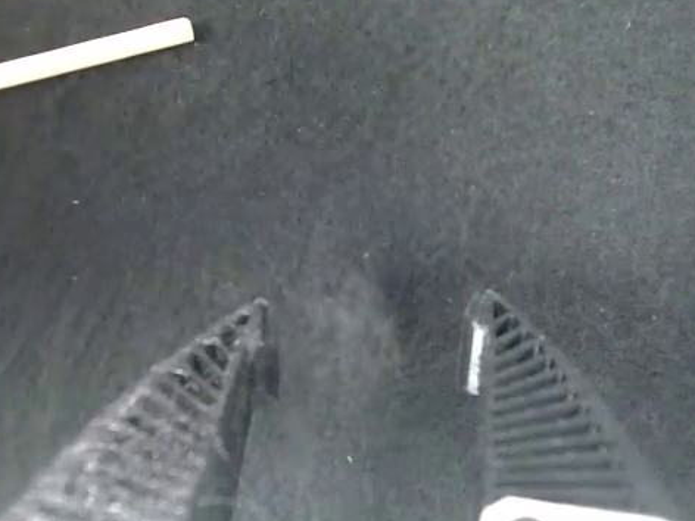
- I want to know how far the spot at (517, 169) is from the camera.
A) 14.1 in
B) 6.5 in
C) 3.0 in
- B
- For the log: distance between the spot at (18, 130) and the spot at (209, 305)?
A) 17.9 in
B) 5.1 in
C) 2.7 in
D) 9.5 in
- C
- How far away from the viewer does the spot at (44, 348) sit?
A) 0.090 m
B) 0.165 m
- B
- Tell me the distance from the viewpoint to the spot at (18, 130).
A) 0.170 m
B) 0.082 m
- A
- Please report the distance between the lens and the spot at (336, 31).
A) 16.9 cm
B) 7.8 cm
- A
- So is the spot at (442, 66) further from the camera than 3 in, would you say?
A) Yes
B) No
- A
